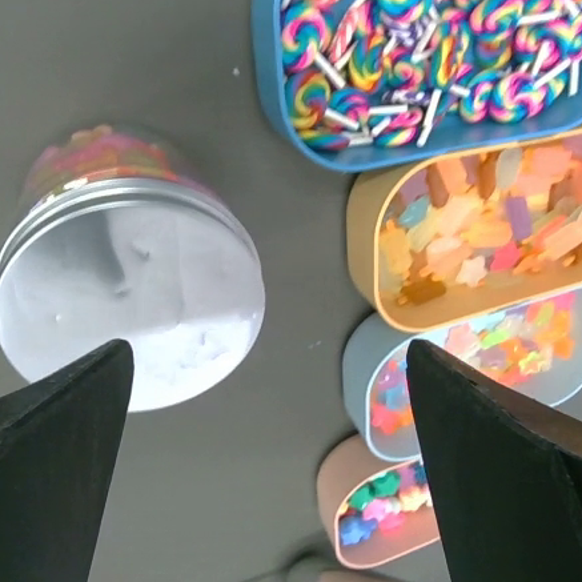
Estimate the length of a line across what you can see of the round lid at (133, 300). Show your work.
Physical span: about 8.2 cm
Opposite edges: (7, 264), (256, 336)
Span in the image = sqrt((256 - 7)^2 + (336 - 264)^2) = 259 px
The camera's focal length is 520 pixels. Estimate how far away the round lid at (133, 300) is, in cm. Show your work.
Distance = focal length * physical span / span in the image = 520 * 8.2 / 259 = 16.5 cm
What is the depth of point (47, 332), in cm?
15.4
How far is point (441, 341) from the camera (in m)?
0.359
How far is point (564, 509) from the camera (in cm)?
6.9
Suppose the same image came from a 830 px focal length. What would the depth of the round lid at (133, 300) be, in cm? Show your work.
Distance = focal length * physical span / span in the image = 830 * 8.2 / 259 = 26.3 cm
